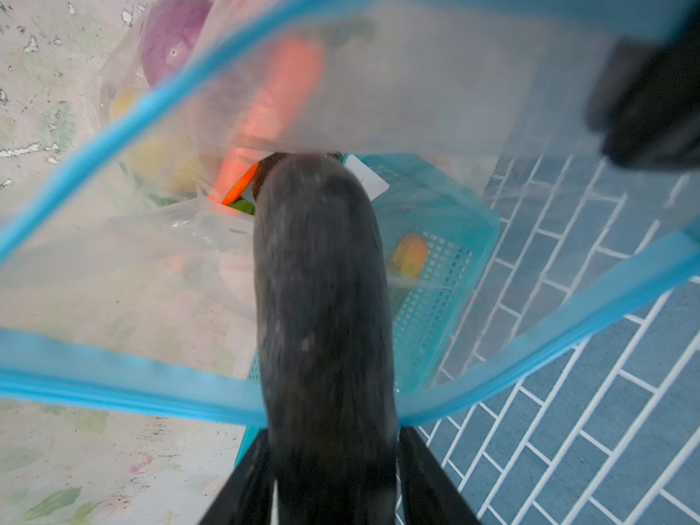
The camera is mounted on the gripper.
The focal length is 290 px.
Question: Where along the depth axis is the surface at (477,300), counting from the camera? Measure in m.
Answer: 0.482

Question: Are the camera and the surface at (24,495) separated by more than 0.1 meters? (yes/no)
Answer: Yes

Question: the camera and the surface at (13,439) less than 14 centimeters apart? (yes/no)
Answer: No

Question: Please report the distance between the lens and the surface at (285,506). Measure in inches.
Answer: 2.8

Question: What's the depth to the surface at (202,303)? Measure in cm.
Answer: 31.8

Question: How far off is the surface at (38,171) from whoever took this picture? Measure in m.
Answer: 0.212

